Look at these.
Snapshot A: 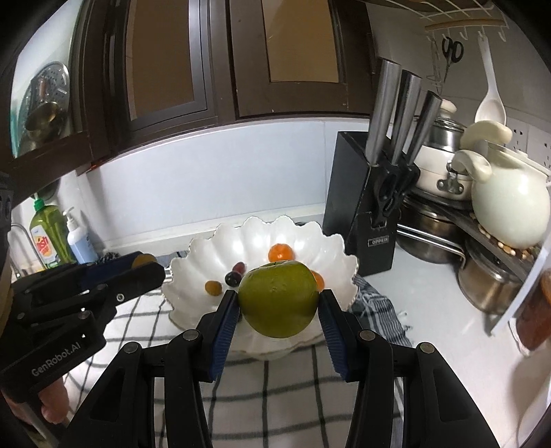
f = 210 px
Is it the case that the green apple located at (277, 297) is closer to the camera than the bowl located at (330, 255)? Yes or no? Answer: Yes.
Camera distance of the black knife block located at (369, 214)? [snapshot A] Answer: 300 mm.
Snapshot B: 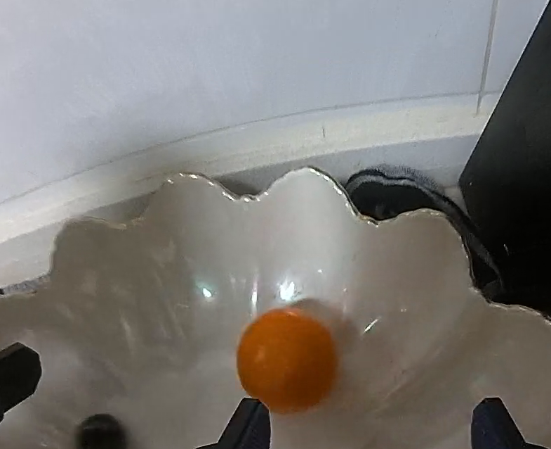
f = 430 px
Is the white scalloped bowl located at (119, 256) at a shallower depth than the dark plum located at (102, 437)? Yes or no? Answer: No.
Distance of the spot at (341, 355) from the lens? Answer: 188 mm.
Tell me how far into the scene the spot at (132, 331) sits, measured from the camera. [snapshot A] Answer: 267 mm.
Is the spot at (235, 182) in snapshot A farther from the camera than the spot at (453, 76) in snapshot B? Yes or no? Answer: Yes.
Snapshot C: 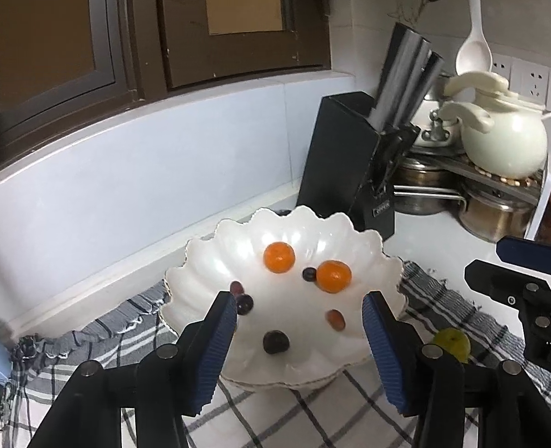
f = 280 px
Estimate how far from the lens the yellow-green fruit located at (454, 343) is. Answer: 232 mm.
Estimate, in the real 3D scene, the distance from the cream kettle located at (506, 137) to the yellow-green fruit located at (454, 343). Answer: 293 mm.
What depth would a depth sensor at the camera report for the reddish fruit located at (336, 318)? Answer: 313 mm.
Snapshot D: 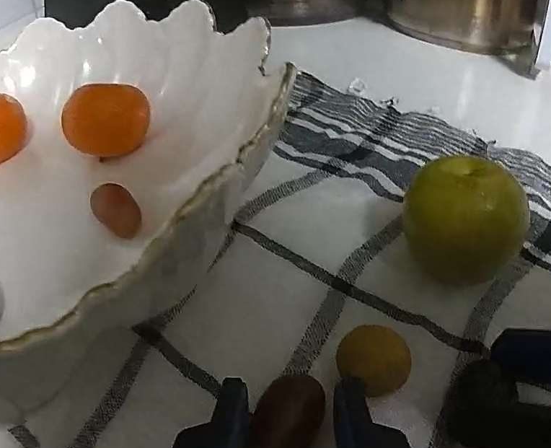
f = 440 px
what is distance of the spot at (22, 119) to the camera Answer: 232 mm.
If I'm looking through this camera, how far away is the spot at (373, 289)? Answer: 160 mm.
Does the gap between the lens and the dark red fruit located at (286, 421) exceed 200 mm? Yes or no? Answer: No.
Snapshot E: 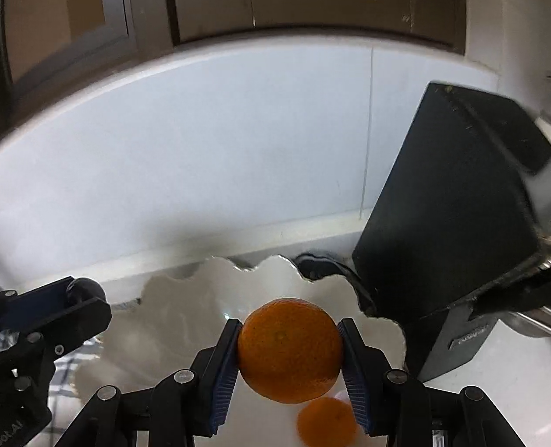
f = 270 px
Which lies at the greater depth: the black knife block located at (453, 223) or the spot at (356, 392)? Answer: The black knife block located at (453, 223).
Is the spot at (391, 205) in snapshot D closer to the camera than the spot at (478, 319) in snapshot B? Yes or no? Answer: No.
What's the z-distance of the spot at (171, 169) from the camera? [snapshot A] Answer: 377 mm.
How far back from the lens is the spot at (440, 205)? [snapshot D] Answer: 140 mm.
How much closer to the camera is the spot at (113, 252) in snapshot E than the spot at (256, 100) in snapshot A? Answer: 107 mm.
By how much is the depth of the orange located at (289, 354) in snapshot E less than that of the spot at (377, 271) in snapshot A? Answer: 260 mm.
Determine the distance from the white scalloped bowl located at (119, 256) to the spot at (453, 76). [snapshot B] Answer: 205 mm.
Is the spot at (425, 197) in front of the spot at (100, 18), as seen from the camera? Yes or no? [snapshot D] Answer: Yes.
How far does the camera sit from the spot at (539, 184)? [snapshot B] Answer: 142 mm.
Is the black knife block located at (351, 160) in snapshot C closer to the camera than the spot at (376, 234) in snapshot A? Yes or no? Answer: No.
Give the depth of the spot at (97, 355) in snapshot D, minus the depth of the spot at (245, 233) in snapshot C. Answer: -284 mm.
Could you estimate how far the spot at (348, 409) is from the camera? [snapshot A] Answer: 167 mm.
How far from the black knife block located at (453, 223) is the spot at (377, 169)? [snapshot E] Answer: 168 mm.
